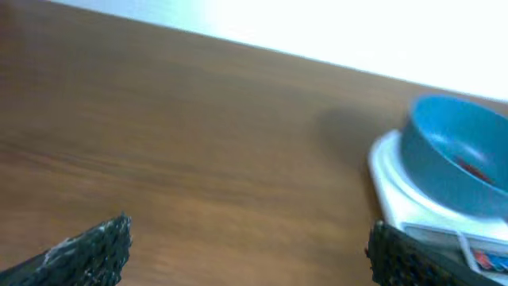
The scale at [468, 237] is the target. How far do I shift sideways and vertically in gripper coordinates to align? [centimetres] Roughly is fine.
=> Right: 24 cm, then down: 15 cm
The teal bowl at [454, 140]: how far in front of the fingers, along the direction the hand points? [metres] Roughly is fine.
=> 0.26 m
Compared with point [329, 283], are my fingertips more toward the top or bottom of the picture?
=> Top
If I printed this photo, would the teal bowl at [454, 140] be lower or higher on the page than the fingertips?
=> Higher
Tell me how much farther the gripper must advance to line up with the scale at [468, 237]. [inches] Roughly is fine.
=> 6 in
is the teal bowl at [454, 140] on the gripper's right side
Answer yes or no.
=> Yes
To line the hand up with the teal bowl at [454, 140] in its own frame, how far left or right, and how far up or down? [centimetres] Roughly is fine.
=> Right: 28 cm, then down: 8 cm
